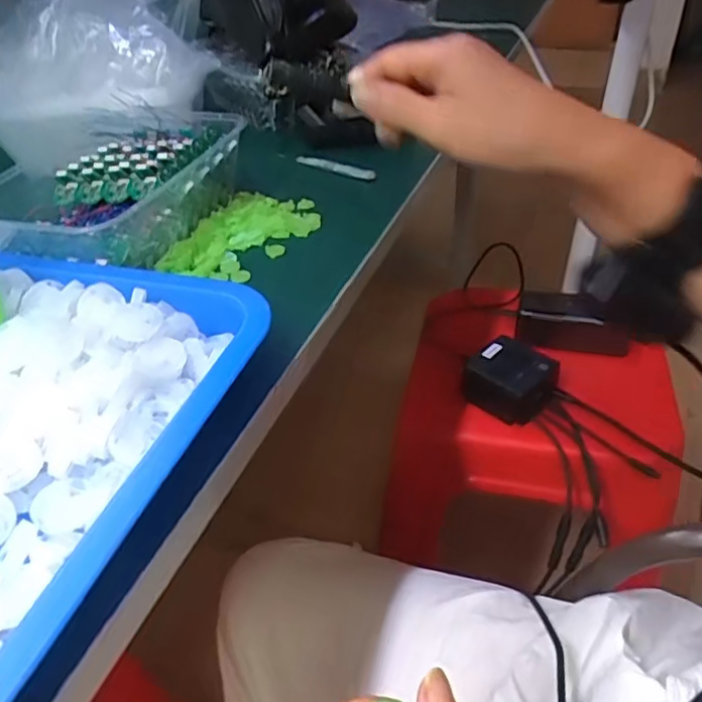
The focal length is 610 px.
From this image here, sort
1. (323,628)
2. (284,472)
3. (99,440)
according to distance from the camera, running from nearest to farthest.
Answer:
(99,440)
(323,628)
(284,472)

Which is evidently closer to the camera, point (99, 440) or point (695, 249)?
point (99, 440)

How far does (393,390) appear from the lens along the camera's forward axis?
1.352 meters

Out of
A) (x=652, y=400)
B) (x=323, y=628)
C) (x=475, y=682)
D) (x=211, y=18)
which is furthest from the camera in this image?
(x=652, y=400)

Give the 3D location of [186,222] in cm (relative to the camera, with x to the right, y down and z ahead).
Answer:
(-12.5, -9.8, 46.2)

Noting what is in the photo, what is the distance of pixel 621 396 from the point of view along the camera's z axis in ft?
2.270

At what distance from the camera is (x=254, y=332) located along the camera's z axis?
32.6 centimetres

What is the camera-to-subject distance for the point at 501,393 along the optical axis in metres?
0.634

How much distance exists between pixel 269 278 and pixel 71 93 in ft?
0.962

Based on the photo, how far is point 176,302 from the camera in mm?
359

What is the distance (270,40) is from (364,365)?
2.719 ft

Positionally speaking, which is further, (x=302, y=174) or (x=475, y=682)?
(x=302, y=174)

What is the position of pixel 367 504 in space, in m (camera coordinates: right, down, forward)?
(0.035, 0.328, 1.299)

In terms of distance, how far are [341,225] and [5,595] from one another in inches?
13.55

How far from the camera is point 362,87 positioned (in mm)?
350

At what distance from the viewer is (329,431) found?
127.9cm

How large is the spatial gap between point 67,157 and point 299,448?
0.790 meters

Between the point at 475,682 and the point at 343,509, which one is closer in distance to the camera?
the point at 475,682

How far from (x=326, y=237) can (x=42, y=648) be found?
33.8 cm

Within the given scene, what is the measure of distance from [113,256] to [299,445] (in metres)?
0.886

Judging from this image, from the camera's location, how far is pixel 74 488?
0.271 metres

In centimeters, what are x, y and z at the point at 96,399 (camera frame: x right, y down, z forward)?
(-12.3, 2.4, 29.5)

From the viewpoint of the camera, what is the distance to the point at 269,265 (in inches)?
17.27
